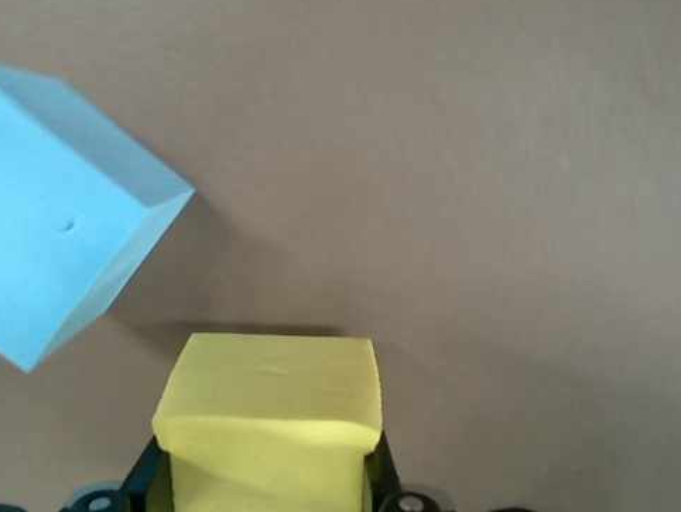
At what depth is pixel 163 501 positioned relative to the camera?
13.2 cm

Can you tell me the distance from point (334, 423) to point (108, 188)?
0.271 ft

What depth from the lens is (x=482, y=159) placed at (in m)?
0.197

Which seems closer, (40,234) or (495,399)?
(40,234)

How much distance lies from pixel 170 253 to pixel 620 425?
186 mm

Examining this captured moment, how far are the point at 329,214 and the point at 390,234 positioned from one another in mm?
23

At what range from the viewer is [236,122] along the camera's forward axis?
0.630 ft

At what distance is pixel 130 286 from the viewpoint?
201 millimetres

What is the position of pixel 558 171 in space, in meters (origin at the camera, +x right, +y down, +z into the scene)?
(0.077, -0.030, 0.199)

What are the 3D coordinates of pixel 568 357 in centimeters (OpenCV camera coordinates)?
(8.6, 3.8, 21.2)

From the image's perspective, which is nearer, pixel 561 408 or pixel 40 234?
pixel 40 234

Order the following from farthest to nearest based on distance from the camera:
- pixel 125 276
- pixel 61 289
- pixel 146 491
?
pixel 125 276
pixel 61 289
pixel 146 491

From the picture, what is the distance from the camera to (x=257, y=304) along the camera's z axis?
0.204m

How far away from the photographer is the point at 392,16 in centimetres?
18.8

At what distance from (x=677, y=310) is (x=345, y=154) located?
13.7cm

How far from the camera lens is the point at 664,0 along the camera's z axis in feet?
0.624

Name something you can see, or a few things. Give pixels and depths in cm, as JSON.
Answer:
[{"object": "yellow block", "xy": [267, 454], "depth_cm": 13.8}]

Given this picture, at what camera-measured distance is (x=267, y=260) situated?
202 millimetres
